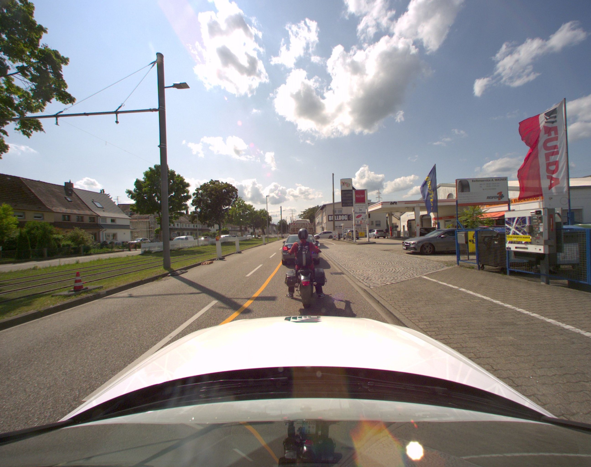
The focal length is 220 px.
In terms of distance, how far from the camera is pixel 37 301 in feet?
18.3

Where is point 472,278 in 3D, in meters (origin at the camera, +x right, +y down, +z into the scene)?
(4.74, 1.24, 6.08)

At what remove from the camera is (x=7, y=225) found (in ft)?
68.1

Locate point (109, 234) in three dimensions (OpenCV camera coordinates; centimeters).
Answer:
(-3318, 34, 3853)

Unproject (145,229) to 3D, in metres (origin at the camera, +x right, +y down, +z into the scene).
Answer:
(-33.71, -0.47, 48.25)

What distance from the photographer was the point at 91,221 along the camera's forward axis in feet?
118

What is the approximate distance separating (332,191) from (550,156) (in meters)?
28.9

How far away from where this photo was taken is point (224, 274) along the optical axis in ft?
28.2

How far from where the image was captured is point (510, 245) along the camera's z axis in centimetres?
582

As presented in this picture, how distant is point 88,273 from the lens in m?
10.5

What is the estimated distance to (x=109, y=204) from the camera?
138 ft

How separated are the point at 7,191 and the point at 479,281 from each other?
46.1 m

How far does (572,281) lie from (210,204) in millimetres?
40205

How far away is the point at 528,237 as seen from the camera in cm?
537

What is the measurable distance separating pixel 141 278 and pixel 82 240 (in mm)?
23991

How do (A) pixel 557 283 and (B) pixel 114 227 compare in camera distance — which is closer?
(A) pixel 557 283

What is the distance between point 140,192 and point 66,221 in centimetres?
1889

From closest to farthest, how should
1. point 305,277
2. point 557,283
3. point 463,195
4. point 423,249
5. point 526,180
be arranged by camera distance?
point 305,277 → point 557,283 → point 463,195 → point 526,180 → point 423,249

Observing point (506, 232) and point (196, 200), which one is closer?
point (506, 232)

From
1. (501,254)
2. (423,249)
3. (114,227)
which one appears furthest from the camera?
(114,227)

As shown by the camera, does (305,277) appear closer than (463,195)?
Yes

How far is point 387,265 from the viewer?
9.11 meters

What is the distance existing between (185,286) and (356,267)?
6.27 metres
